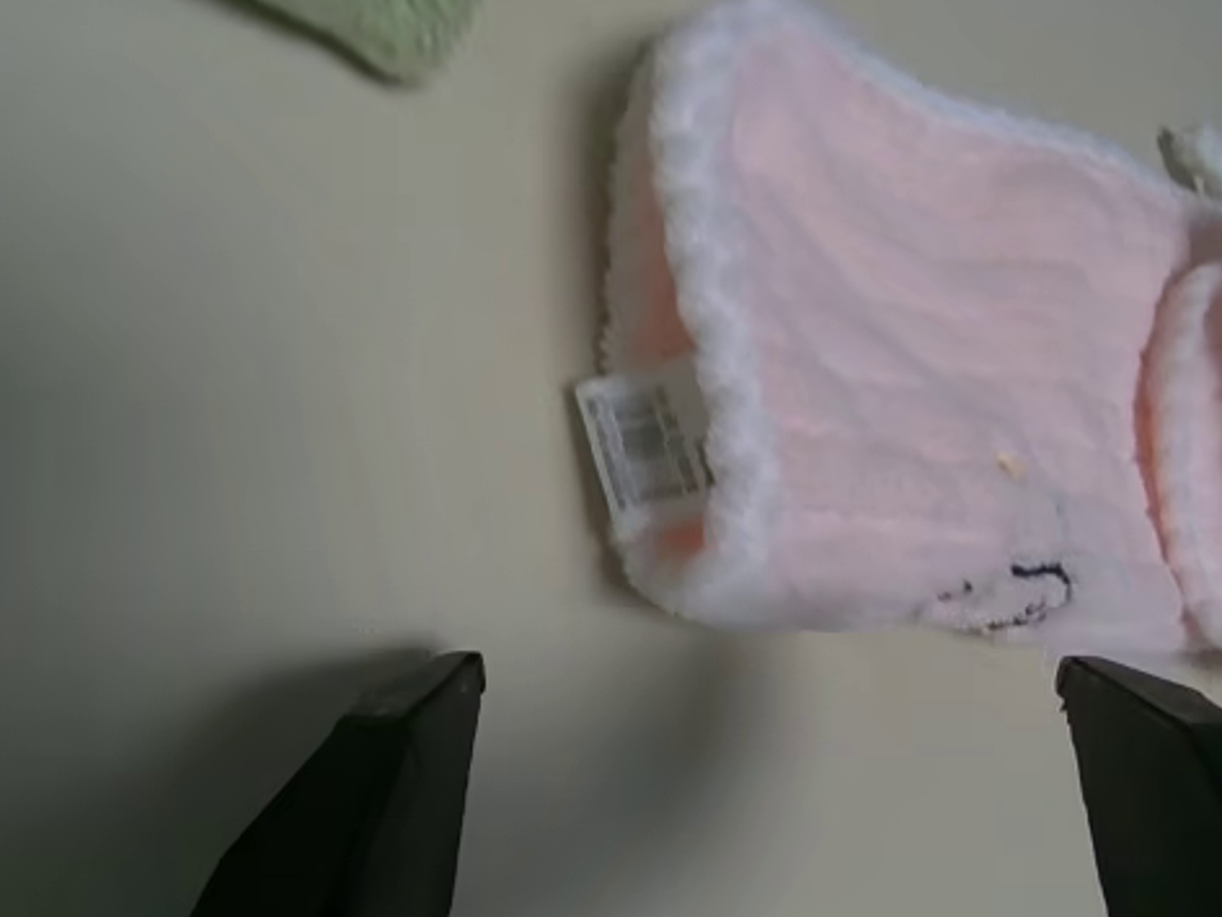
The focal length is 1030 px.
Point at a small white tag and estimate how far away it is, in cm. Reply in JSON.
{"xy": [644, 440], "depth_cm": 15.2}
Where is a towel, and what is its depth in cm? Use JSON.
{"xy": [933, 440], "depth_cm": 18.0}
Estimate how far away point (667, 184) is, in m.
0.145
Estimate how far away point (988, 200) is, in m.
0.205
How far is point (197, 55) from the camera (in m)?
0.136
